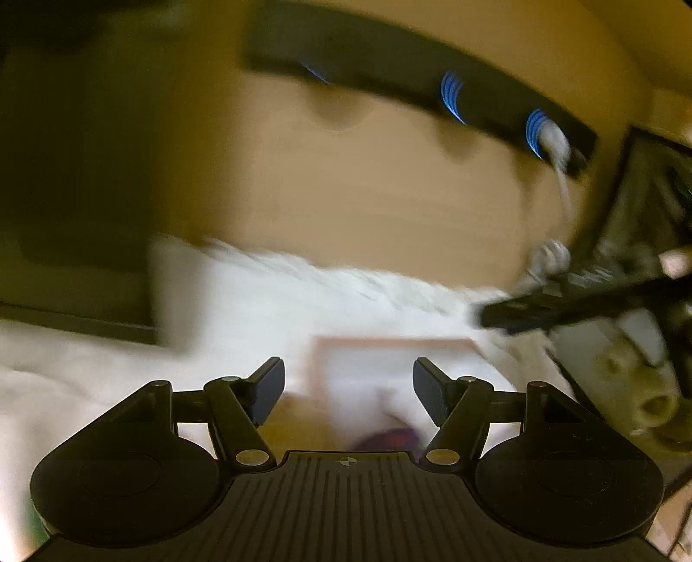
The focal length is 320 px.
### Please give distance of the surface at x=411, y=86 from the surface at x=168, y=185. In centimeters, please.
About 27.9 cm

### Find the depth of the surface at x=168, y=185. In centimeters, please.
About 29.9 cm

### The surface at x=466, y=305 vs the surface at x=411, y=86: how much deeper into the scene is the first? In centimeters, please.
About 17.7 cm

### How far away from the viewer does the surface at x=385, y=410 sit? In centimeters, please.
About 33.4 cm

